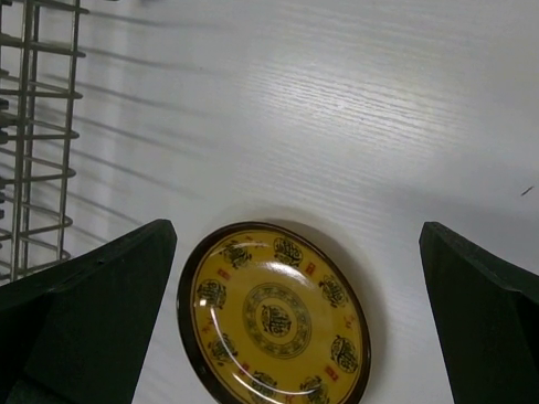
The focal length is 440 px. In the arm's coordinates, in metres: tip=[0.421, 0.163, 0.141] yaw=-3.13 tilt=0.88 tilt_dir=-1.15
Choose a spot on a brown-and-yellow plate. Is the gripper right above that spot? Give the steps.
Brown-and-yellow plate: at (274, 332)
Where the gripper would land: (392, 193)
Error right in the picture ≈ -0.082 m
Error up in the picture ≈ -0.102 m
Picture right, in the arm's axes = (cos(yaw), sin(yaw)) = (cos(-3.13), sin(-3.13)) = (-1.000, -0.012)
Picture up, in the arm's axes = (-sin(yaw), cos(yaw)) = (0.012, -1.000)
Move = error right × picture right + error up × picture up = -0.082 × (-1.000, -0.012) + (-0.102) × (0.012, -1.000) = (0.081, 0.103) m
Goal = tip + move = (0.421, 0.163) + (0.081, 0.103) = (0.502, 0.266) m
Distance to move = √(0.081² + 0.103²) = 0.131 m
Lined up (within 0.02 m)? 0.131 ≥ 0.02, so no
